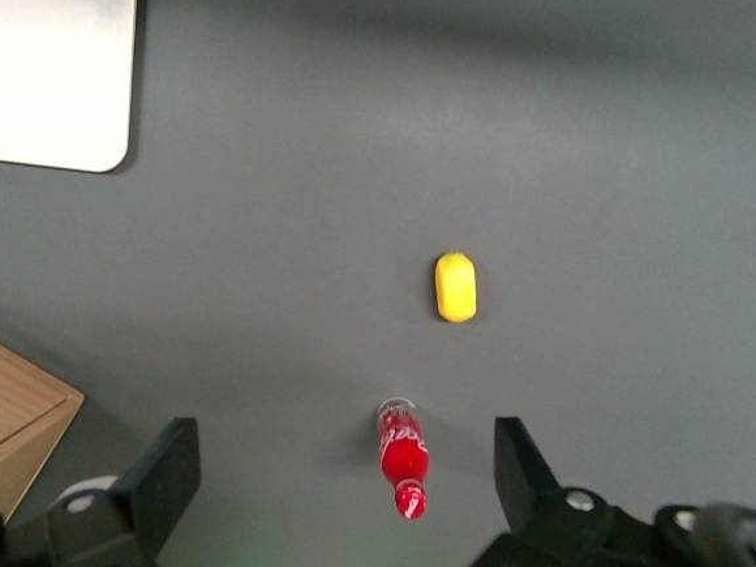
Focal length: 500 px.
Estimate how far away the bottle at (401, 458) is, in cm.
51.0
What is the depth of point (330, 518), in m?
0.655
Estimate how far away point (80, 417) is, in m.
0.624
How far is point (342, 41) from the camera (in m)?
0.581
